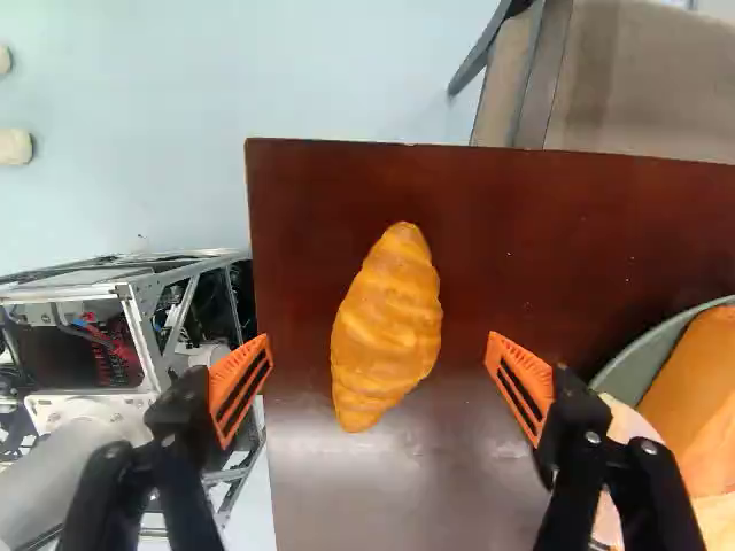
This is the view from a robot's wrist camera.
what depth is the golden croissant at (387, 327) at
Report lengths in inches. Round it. 6
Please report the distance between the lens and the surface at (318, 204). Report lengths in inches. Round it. 7
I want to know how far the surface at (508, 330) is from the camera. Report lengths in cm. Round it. 20
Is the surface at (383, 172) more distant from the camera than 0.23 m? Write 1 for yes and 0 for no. 0
